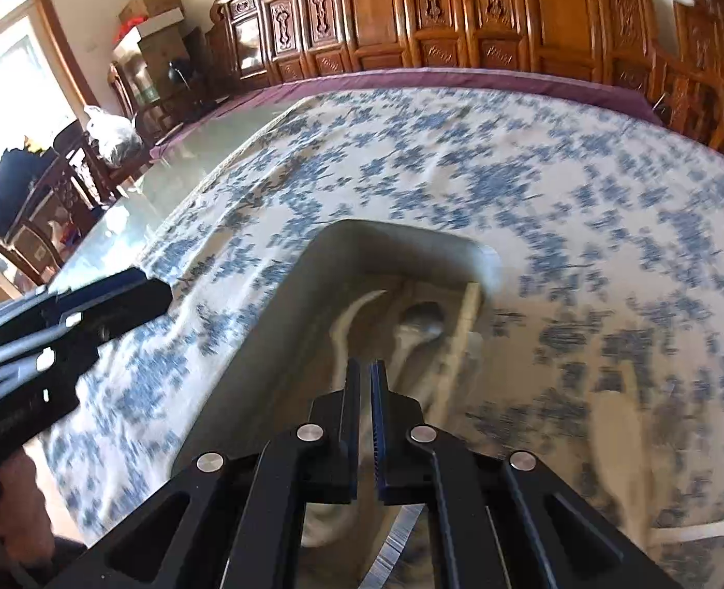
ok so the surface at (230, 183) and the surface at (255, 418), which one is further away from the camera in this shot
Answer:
The surface at (230, 183)
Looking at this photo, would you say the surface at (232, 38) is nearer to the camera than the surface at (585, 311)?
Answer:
No
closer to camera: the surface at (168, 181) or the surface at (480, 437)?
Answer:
The surface at (480, 437)
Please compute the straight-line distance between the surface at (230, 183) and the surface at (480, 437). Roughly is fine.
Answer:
18 inches
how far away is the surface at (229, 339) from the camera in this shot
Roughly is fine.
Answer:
10 inches
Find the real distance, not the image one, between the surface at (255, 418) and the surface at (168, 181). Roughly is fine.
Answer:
22 inches
